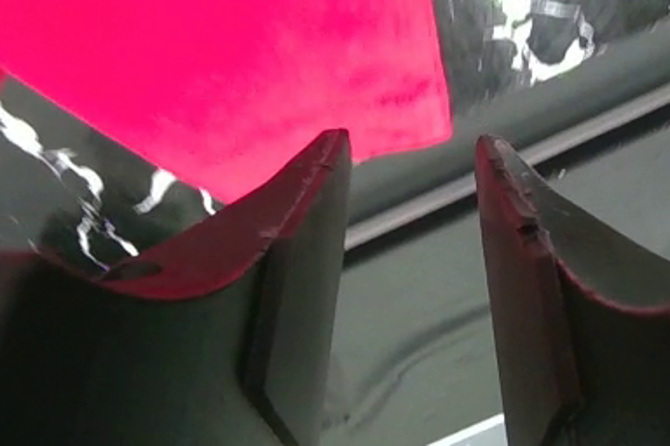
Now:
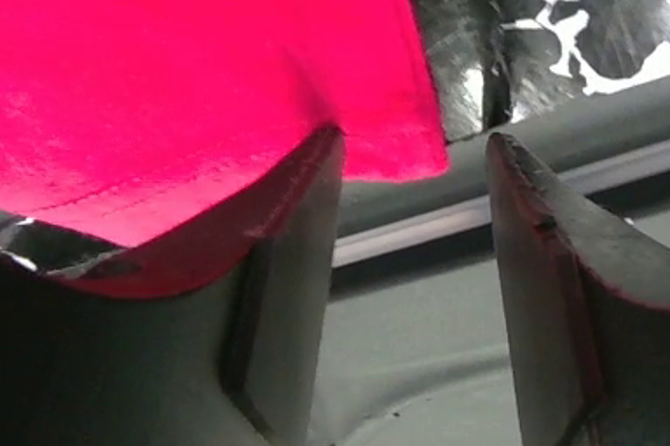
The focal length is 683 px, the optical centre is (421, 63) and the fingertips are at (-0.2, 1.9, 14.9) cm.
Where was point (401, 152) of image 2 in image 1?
[425, 122]
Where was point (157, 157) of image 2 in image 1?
[246, 125]
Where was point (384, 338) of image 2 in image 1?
[392, 299]
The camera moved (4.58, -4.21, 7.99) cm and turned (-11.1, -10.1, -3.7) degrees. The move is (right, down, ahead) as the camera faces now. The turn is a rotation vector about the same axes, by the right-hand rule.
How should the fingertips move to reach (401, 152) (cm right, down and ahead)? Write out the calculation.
In image 1: (425, 122)
Lens distortion: small
With the camera's turn undone = (425, 122) rotated by (11.1, 10.1, 3.7) degrees = (548, -7)
Parallax in y = -7 - 152 = -159 px
Pixels from centre = -7 - 63 = -70 px
Depth = (focal length · move down - pixels from centre · move ahead) / parallax = (683 · (-4.21) - (-70) · 7.99) / (-159) = (-2875.43 - (-559.3)) / (-159) = -2316.13 / (-159) = 14.6 cm
Right of the camera = (x - centre x) · depth / focal length = (401 - 421) · 14.6 / 683 = -0.4 cm
Down from the camera = (y - centre y) · depth / focal length = (152 - 63) · 14.6 / 683 = 1.9 cm
Offset = (right, down, depth) - fingertips = (-0.4, 1.9, 14.6) - (-0.2, 1.9, 14.9) = (-0.2, 0.0, -0.3) cm
Between the fingers? yes
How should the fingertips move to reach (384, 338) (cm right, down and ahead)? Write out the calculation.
In image 1: (392, 299)
Lens distortion: small
With the camera's turn undone = (392, 299) rotated by (11.1, 10.1, 3.7) degrees = (501, 161)
Parallax in y = 161 - 338 = -177 px
Pixels from centre = 161 - 63 = 98 px
Depth = (focal length · move down - pixels from centre · move ahead) / parallax = (683 · (-4.21) - 98 · 7.99) / (-177) = (-2875.43 - 783.02) / (-177) = -3658.45 / (-177) = 20.7 cm
Right of the camera = (x - centre x) · depth / focal length = (384 - 421) · 20.7 / 683 = -1.1 cm
Down from the camera = (y - centre y) · depth / focal length = (338 - 63) · 20.7 / 683 = 8.3 cm
Offset = (right, down, depth) - fingertips = (-1.1, 8.3, 20.7) - (-0.2, 1.9, 14.9) = (-0.9, 6.4, 5.8) cm
Between the fingers? no
